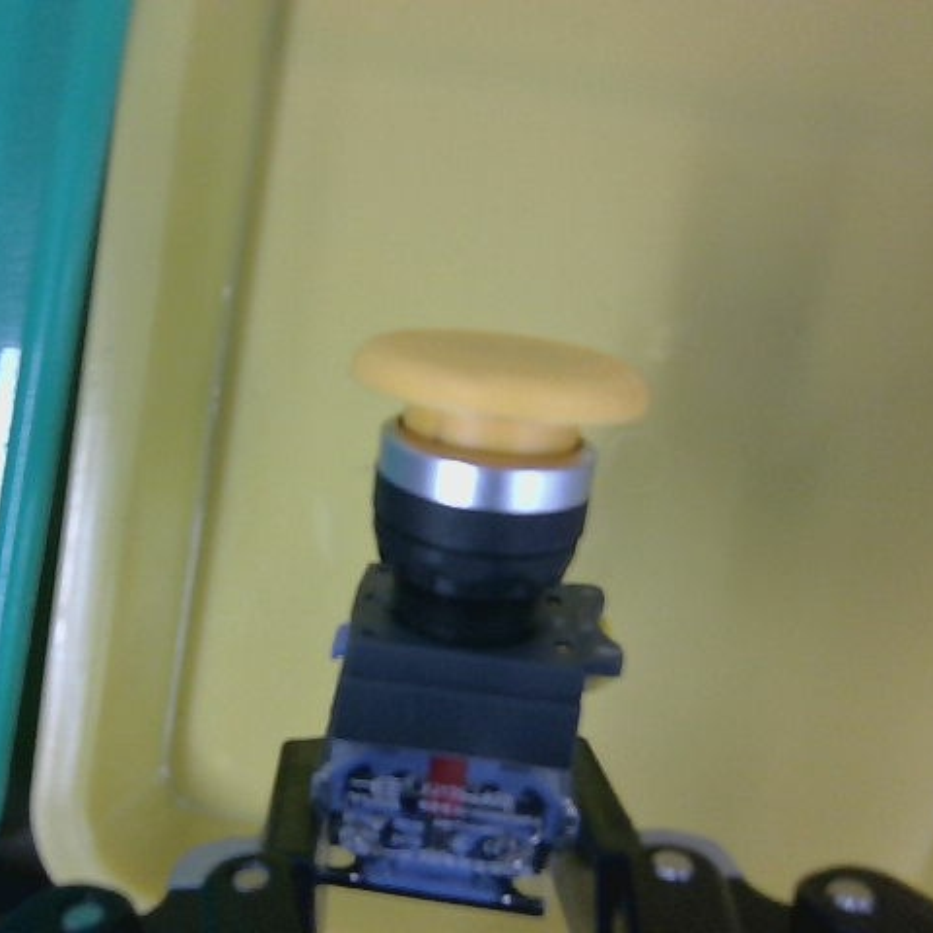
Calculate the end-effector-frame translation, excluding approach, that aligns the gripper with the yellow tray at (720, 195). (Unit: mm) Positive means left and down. [-71, -115]
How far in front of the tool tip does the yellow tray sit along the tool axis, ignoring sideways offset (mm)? 66
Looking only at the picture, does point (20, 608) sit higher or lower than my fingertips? higher
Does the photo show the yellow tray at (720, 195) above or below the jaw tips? above
